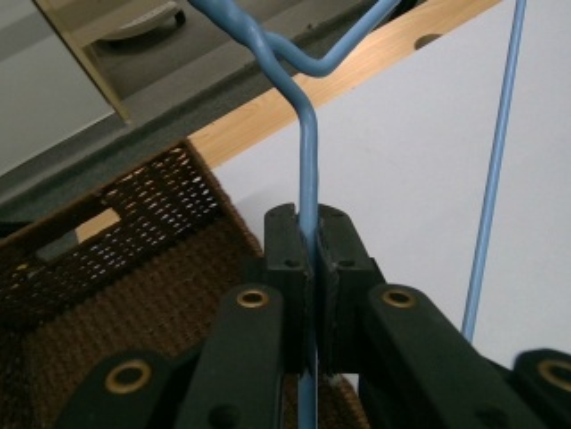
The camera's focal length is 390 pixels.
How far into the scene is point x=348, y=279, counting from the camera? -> 80 mm.
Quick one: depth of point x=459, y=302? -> 343 mm.
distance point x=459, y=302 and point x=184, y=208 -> 275 mm.
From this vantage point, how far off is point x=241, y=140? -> 511 mm.
